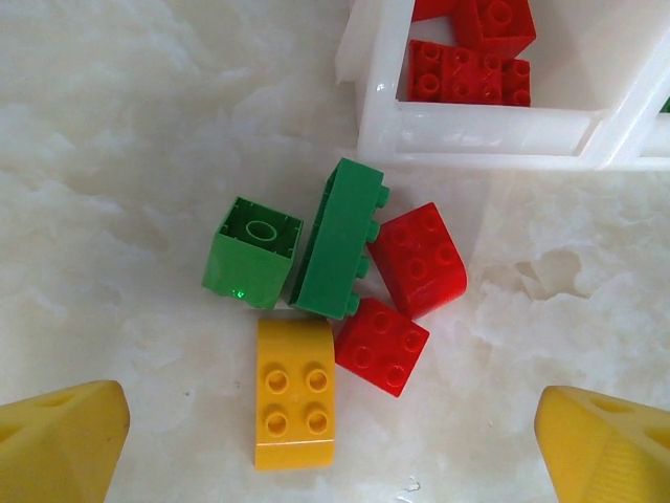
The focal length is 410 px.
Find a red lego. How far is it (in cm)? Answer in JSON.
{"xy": [380, 343], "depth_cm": 17.2}
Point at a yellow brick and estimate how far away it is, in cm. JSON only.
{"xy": [296, 356], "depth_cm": 16.6}
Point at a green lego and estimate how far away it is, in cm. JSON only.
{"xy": [252, 254], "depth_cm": 15.8}
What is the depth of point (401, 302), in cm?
18.7
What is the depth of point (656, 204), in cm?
23.7
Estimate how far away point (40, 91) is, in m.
0.179
